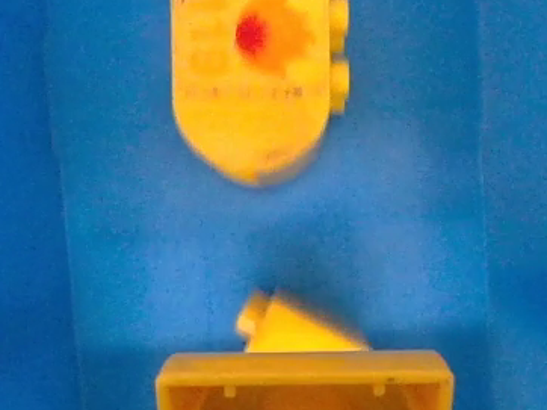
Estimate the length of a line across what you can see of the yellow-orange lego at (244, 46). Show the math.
Actual size ≈ 4.3 cm
Edges: (173, 46), (343, 46)
Size in the image = 343 − 173 = 170 px
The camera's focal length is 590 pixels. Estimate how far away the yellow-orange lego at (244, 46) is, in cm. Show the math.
Distance from the camera = focal length × actual size ÷ size in the image = 590 × 4.3 ÷ 170 = 14.9 cm
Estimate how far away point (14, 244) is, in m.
0.15
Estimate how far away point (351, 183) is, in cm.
17.4
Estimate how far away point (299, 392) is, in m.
0.07
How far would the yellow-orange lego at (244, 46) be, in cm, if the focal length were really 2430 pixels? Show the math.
Distance from the camera = focal length × actual size ÷ size in the image = 2430 × 4.3 ÷ 170 = 61.5 cm
